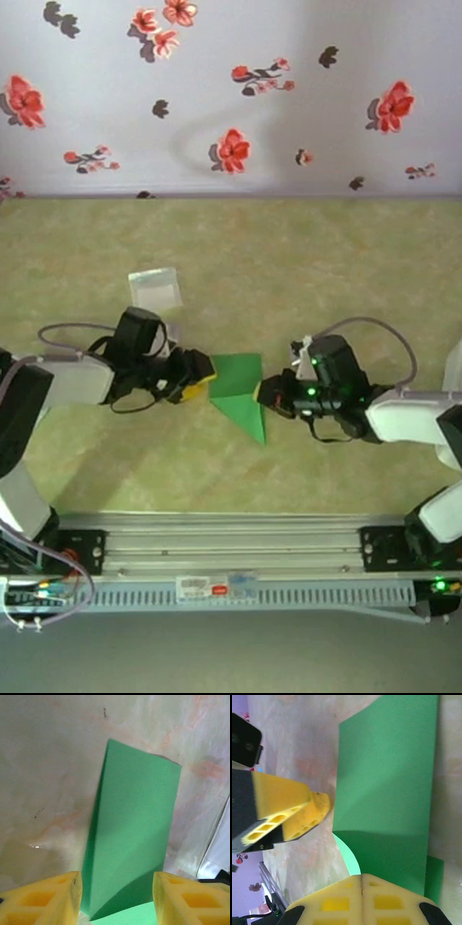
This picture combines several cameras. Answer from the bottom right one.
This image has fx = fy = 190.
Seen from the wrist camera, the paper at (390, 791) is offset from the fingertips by 20 millimeters to the right.
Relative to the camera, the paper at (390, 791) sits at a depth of 125 millimeters.
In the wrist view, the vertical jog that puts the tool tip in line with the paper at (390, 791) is 31 millimeters up.
